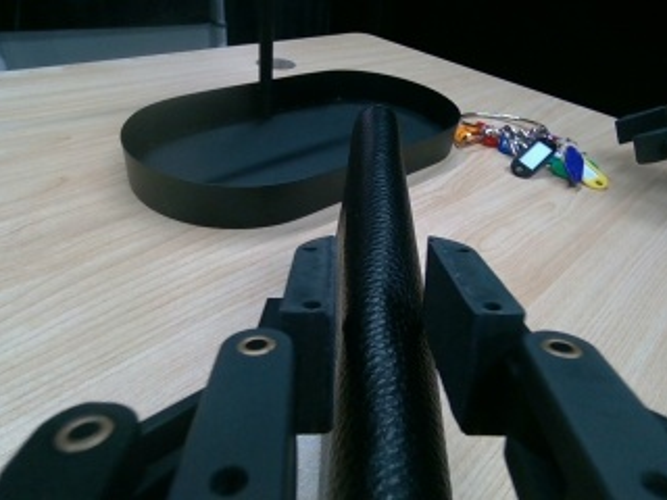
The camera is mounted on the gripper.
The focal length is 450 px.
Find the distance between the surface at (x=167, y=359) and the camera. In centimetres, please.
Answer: about 20.1 centimetres
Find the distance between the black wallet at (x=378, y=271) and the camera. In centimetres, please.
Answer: about 12.6 centimetres
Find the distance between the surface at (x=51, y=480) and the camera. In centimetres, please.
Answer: about 4.8 centimetres
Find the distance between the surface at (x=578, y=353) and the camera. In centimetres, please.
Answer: about 7.0 centimetres
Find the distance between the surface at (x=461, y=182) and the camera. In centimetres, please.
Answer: about 36.6 centimetres
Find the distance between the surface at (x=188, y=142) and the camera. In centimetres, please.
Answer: about 36.5 centimetres
